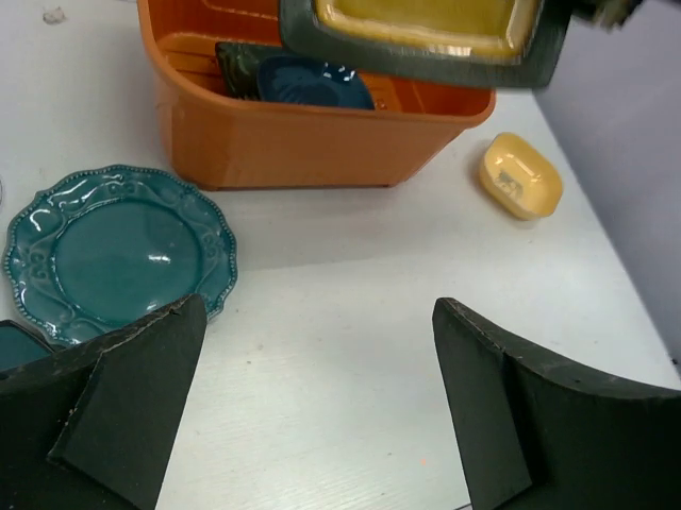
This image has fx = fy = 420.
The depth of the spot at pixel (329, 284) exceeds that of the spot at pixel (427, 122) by 0.07 m.
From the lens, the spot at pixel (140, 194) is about 0.44 m away.
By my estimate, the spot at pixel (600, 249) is 0.71 m from the camera.
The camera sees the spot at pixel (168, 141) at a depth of 0.43 m.
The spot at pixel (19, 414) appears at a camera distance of 0.06 m.
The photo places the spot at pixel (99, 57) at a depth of 0.51 m.
